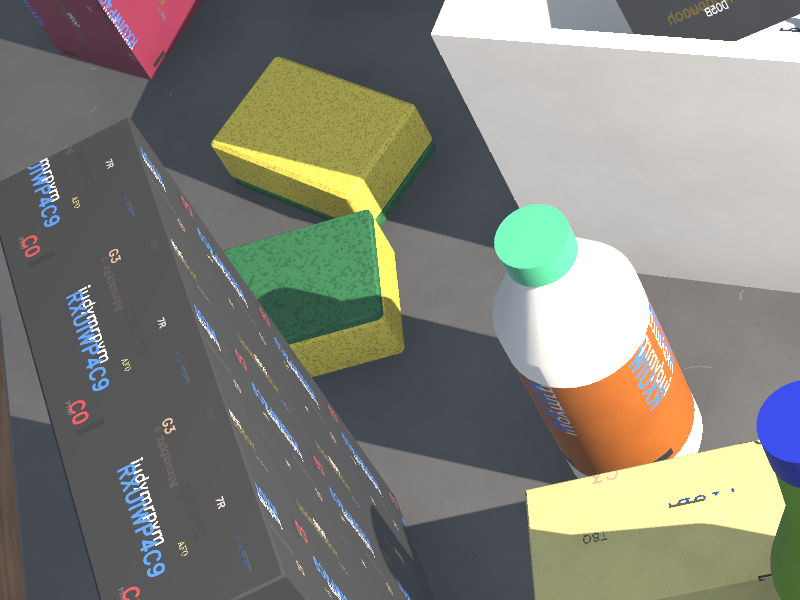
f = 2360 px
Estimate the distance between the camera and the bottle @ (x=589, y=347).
925 millimetres
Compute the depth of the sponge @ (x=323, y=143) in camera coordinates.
1137 millimetres
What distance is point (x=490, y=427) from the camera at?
1058 millimetres
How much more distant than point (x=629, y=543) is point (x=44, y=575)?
181 millimetres
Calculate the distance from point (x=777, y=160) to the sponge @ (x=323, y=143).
262 millimetres
